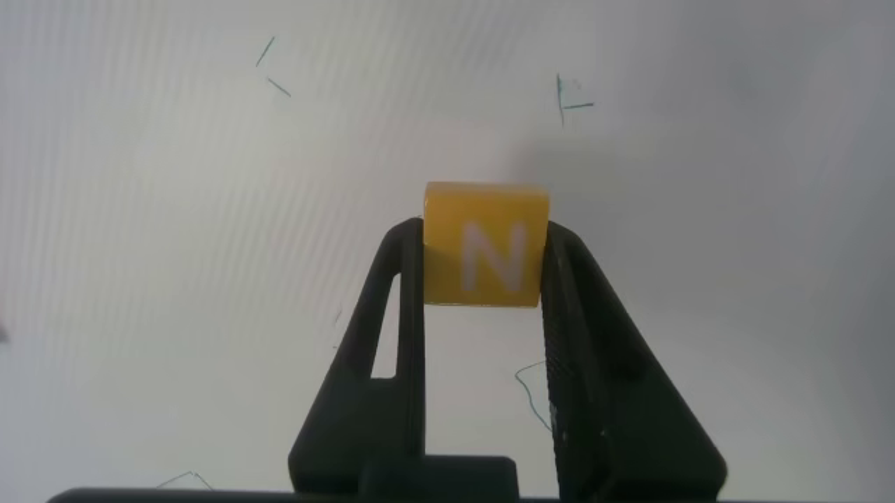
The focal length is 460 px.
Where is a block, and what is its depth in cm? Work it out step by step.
Location: (483, 217)
Endpoints: (482, 305), (487, 185)
Span in the image = sqrt((487 - 482)**2 + (305 - 185)**2) = 120 px
Actual span ~ 3.2 cm
Distance = focal length * actual span / span in the image = 460 * 3.2 / 120 = 12.3 cm
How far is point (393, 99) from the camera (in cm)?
17.6
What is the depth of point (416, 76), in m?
0.173
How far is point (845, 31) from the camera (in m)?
0.170
